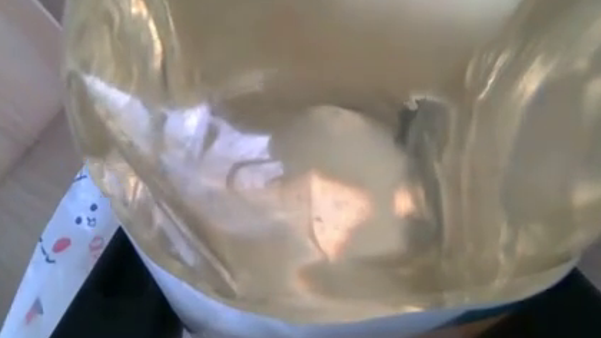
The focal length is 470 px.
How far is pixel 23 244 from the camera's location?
0.511 m

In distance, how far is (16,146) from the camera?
60.6 cm

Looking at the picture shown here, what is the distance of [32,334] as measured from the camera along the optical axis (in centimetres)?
24.7

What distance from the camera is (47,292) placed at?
9.91 inches

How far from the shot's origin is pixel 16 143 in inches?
23.84

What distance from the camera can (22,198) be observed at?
1.843 ft
